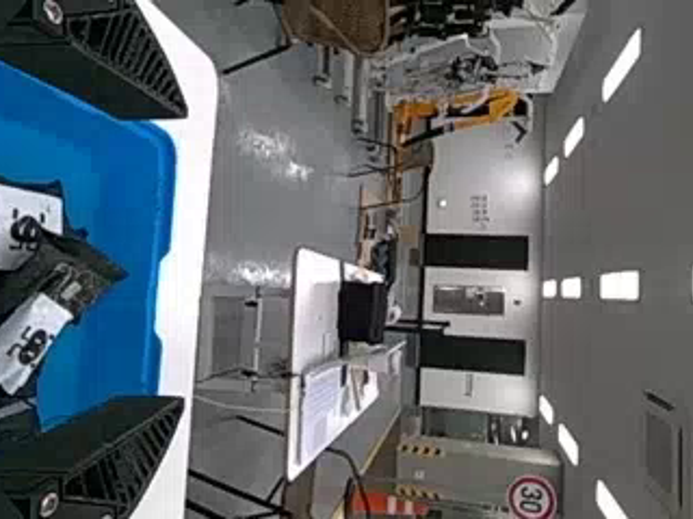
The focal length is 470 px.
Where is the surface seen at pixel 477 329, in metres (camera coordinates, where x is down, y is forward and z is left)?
(1.274, 8.409, -2.370)

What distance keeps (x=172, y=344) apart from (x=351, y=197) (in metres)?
3.906

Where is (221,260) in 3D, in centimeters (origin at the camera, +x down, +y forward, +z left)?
(0.5, 229.6, 60.3)

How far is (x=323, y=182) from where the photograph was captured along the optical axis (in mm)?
3717

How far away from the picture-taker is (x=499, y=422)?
815.3 cm

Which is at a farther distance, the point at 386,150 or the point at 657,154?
the point at 386,150

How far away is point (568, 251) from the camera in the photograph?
6886 millimetres

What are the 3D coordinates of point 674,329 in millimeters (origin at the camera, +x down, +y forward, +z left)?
(538, 3474, -2502)

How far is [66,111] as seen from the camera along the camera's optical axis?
0.402 m

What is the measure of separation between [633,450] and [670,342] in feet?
4.153

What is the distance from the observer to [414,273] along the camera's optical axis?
8548mm

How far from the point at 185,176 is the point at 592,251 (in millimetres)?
6052

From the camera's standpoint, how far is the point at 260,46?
8.629 ft

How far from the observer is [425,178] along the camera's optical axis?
28.492ft

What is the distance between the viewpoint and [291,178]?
10.304 ft

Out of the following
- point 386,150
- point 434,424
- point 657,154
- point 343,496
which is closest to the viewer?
point 657,154

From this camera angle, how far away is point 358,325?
1.542m

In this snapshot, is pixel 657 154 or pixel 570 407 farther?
pixel 570 407

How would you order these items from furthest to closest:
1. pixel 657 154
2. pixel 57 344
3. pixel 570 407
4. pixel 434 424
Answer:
pixel 434 424 > pixel 570 407 > pixel 657 154 > pixel 57 344

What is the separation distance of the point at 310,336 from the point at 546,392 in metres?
7.899

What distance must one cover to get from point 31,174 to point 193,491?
2.033 meters

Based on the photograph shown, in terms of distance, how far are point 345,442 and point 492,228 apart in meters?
5.199

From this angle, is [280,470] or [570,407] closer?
[280,470]
